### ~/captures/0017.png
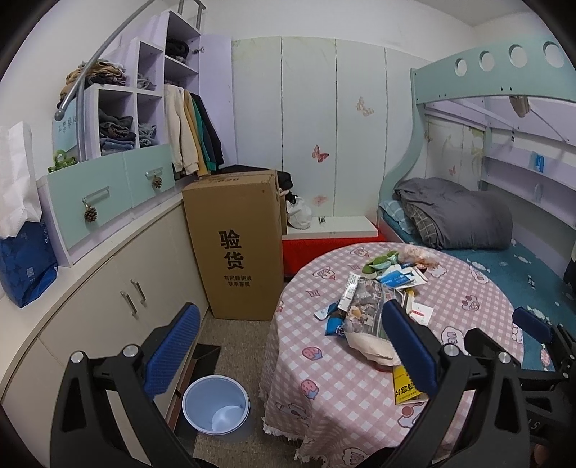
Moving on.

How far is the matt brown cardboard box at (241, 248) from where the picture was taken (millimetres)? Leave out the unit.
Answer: 1070
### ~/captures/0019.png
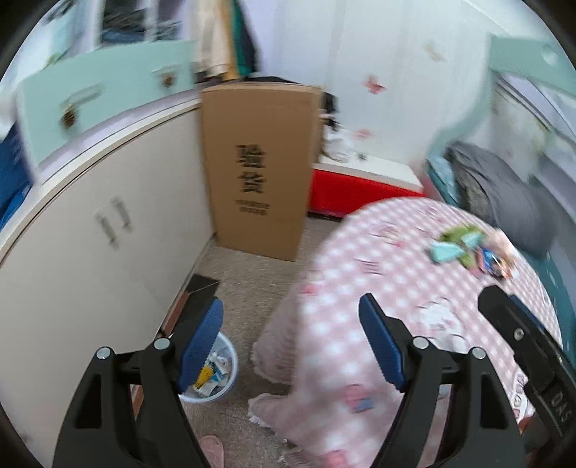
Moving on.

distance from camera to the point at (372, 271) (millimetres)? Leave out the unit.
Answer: 247
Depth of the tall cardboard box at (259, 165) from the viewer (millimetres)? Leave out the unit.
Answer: 822
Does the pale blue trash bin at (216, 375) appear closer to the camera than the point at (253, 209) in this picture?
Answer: Yes
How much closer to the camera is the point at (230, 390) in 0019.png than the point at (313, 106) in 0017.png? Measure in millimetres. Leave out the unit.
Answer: 692
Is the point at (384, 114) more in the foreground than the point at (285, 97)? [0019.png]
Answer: No
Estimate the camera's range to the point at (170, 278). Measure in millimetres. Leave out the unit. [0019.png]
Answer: 807
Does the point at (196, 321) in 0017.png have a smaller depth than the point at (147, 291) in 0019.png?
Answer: Yes
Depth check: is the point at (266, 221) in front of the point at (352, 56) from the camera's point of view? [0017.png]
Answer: Yes
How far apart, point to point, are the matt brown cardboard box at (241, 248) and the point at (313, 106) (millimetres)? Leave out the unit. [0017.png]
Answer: 1119
